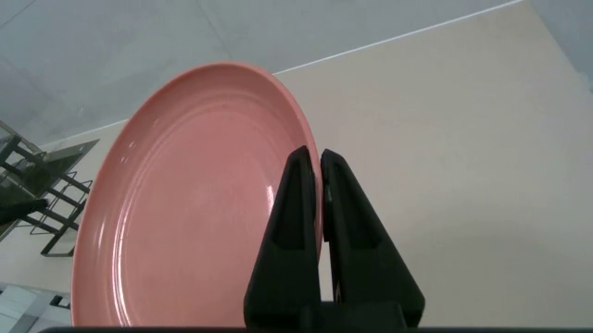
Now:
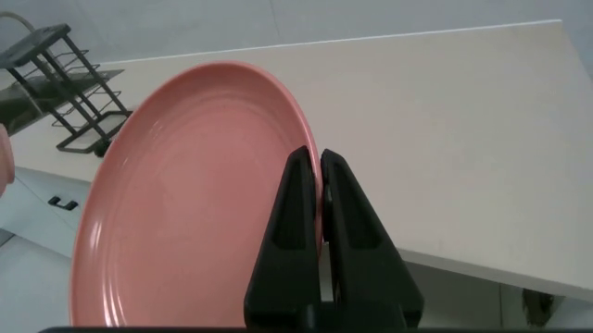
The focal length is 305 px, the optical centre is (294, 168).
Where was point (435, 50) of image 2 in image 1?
[402, 61]
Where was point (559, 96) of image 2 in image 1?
[547, 102]
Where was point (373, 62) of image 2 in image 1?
[340, 88]
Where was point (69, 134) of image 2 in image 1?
[52, 236]
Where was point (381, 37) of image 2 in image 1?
[343, 54]
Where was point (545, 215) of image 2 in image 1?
[566, 281]
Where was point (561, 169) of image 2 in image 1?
[570, 209]
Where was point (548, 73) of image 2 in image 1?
[528, 71]
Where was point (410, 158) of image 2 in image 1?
[399, 217]
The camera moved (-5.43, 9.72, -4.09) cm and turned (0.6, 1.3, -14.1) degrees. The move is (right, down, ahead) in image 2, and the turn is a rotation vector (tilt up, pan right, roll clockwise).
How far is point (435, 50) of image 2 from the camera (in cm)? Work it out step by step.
Match in image 1: (402, 61)
Lens distortion: small
Corrected for the turn = (402, 61) rotated by (-0.6, -1.3, 14.1) degrees = (416, 94)
Parallax in y = 94 - 50 = 44 px
Pixels from centre = 94 - 168 = -74 px
Depth = (focal length * move down - pixels from centre * move ahead) / parallax = (305 * 9.72 - (-74) * (-4.09)) / 44 = (2964.6 - 302.66) / 44 = 2661.94 / 44 = 60.5 cm
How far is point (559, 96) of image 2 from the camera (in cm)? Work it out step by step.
Match in image 1: (547, 102)
Lens distortion: small
Corrected for the turn = (547, 102) rotated by (-0.6, -1.3, 14.1) degrees = (543, 168)
Parallax in y = 168 - 96 = 72 px
Pixels from centre = 168 - 168 = 0 px
Depth = (focal length * move down - pixels from centre * move ahead) / parallax = (305 * 9.72 - 0 * (-4.09)) / 72 = (2964.6 - 0) / 72 = 2964.6 / 72 = 41.2 cm
